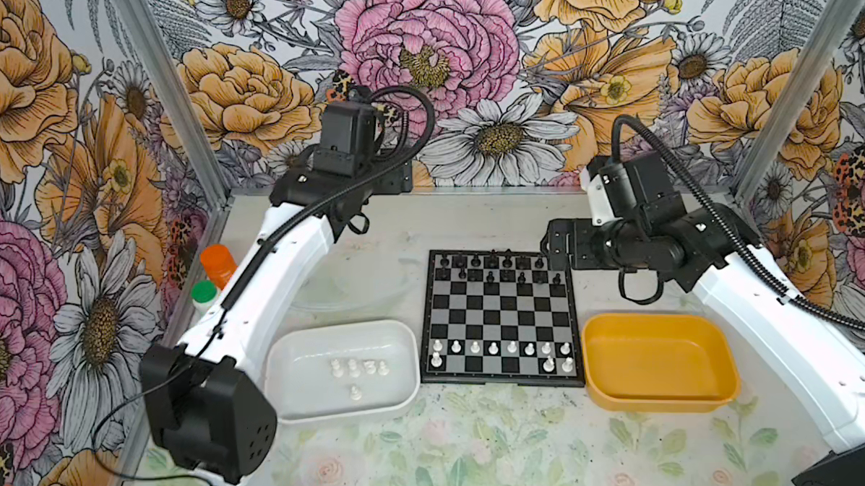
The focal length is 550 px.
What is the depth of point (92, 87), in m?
0.858
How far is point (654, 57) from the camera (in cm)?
103.9
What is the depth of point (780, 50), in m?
1.037
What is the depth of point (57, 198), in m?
0.778
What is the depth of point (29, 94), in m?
0.727
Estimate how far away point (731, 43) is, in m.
1.021
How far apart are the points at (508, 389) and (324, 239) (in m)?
0.501
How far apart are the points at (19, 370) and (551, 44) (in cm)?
96.2
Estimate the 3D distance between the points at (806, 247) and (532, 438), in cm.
66.3
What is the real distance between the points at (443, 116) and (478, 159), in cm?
14.0
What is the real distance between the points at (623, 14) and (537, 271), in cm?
49.9
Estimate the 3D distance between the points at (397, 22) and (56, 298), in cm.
69.1
